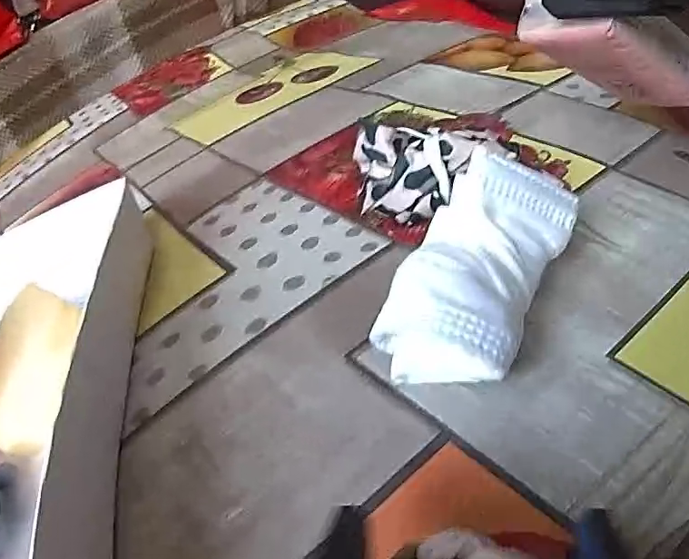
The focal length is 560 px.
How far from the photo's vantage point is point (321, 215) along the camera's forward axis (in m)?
0.265

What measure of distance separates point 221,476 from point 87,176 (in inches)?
13.49

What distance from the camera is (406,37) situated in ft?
1.555

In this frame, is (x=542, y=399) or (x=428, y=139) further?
(x=428, y=139)

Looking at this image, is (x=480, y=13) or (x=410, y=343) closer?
(x=410, y=343)

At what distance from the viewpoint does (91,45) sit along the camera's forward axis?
65.3 centimetres

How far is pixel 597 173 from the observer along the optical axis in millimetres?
240

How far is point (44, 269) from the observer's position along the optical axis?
0.921 feet

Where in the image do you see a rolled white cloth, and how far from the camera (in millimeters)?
(477, 283), 160 millimeters

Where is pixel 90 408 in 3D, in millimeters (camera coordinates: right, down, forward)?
(-84, 37, 165)

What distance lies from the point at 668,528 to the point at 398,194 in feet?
0.525

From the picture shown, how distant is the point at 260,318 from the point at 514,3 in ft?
2.351

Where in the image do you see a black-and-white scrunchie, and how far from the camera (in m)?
(405, 170), 0.222 m

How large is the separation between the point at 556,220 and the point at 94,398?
16.8cm

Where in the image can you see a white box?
(78,378)

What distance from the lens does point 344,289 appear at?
216 mm

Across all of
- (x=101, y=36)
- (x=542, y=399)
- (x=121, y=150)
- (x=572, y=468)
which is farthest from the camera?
(x=101, y=36)

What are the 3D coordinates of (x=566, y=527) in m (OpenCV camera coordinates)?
(0.054, 0.061, 0.120)

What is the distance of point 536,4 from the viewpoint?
0.626ft

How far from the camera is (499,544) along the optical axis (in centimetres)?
12.2
